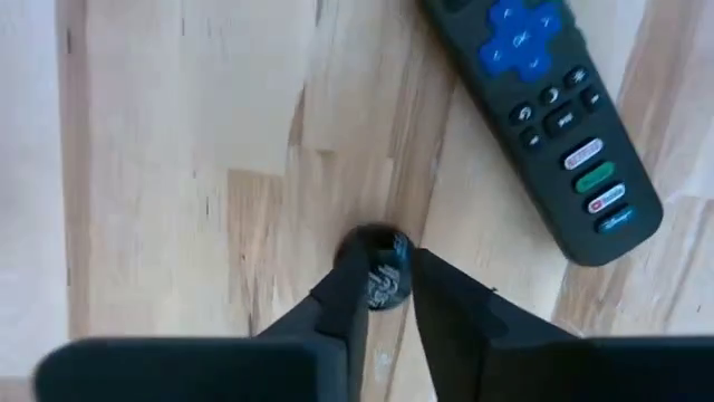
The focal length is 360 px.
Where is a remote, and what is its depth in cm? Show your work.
Location: (514, 40)
Edges: (498, 140), (602, 82)
Size in pixels = √((602 - 498)² + (140 - 82)²) = 119 px
Physical size ≈ 4.2 cm
Depth = focal length × physical size / size in pixels = 360 × 4.2 / 119 = 12.7 cm
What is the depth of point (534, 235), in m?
0.161
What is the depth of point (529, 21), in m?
0.124
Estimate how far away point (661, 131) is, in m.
0.156
